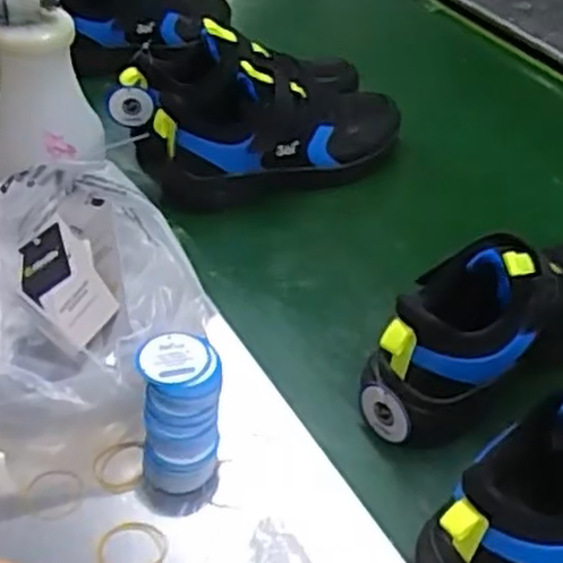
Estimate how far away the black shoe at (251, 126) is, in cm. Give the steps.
Edges: (134, 142), (399, 124)
True span across the view ≈ 28.0 cm
Span in the image = √((399 − 134)² + (142 − 124)²) = 266 px
Focal length ≈ 810 px
Depth = focal length × true span / span in the image = 810 × 28.0 / 266 = 85.3 cm
